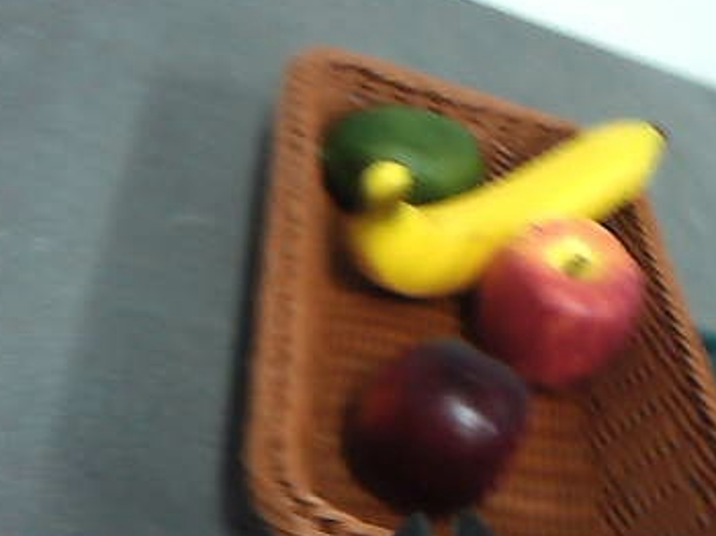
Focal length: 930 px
Can I get the width of the plum, in centimeters? Use a full sentence.
Answer:
The breadth of the plum is about 6.1 centimetres.
How far does the plum lie from the point of view of this shot, in centimeters? Use a full sentence.
Answer:
The distance between the lens and the plum is 31.8 centimetres.
